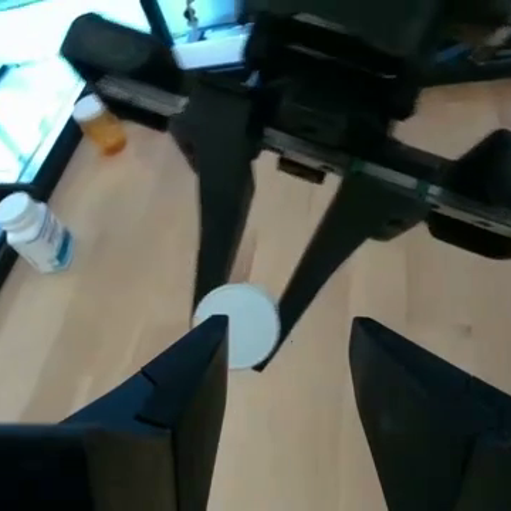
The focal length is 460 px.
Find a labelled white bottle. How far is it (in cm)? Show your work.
Position in the image: (39, 236)
Edges: (3, 199), (68, 265)
Span in pixels = √((68 − 3)² + (265 − 199)²) = 93 px
Physical span ≈ 9.3 cm
Distance = focal length × physical span / span in pixels = 460 × 9.3 / 93 = 46.0 cm
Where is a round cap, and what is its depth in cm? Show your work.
Position in the image: (237, 300)
Edges: (215, 290), (268, 354)
Span in pixels = √((268 − 215)² + (354 − 290)²) = 83 px
Physical span ≈ 2.6 cm
Distance = focal length × physical span / span in pixels = 460 × 2.6 / 83 = 14.4 cm
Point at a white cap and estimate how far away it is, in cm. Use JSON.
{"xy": [85, 112], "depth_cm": 58.2}
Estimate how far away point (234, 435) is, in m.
0.353
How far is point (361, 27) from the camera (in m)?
0.115
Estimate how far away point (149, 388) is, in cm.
6.9
